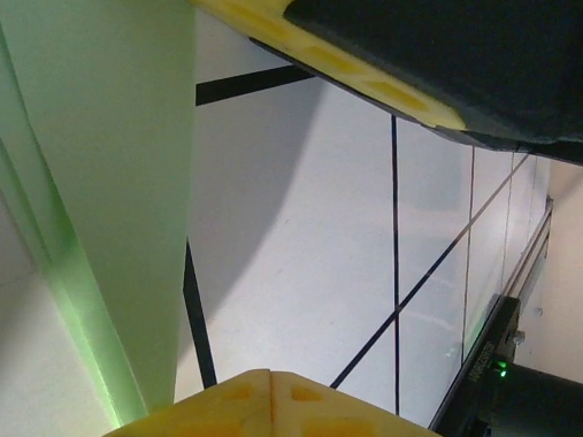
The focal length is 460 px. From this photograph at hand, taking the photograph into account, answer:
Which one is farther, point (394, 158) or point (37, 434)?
point (394, 158)

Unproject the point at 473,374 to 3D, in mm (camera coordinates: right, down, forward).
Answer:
(121, 104, 308)

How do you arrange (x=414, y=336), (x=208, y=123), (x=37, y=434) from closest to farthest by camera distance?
(x=37, y=434)
(x=208, y=123)
(x=414, y=336)

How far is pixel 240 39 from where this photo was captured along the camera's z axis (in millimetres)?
94

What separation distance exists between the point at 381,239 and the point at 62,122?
4.82 inches

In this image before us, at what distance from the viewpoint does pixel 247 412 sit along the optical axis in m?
0.072

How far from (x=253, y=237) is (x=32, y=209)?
0.052 meters

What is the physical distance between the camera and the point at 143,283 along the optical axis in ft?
0.266

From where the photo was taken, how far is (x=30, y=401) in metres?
0.067

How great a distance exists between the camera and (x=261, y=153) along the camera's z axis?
0.105 meters

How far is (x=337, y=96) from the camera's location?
0.128 metres

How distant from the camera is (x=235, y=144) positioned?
3.83 inches

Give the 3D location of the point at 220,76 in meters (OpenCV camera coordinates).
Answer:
(-0.014, -0.028, 0.091)

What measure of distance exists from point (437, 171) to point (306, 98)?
109mm

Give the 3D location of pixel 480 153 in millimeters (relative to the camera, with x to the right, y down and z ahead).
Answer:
(104, -36, 260)

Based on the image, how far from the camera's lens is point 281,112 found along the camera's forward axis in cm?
10.9

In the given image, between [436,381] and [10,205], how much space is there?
24.7 centimetres

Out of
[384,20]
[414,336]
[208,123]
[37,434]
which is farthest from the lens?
[414,336]

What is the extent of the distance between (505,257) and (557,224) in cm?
25.6

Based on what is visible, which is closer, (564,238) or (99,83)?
(99,83)

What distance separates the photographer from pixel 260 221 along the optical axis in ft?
0.354

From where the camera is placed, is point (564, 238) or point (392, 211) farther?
point (564, 238)
